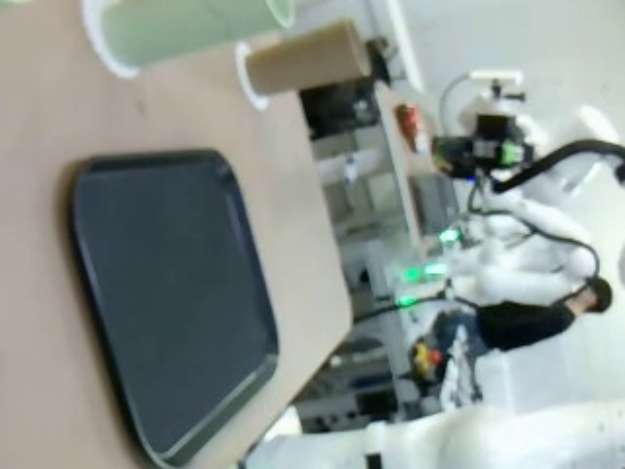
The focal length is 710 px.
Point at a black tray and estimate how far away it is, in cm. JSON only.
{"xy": [161, 227], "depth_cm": 63.9}
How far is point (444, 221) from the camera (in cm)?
242.3
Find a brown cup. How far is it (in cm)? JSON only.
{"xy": [331, 53], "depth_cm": 88.1}
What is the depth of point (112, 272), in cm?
55.5
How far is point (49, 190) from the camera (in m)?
0.498
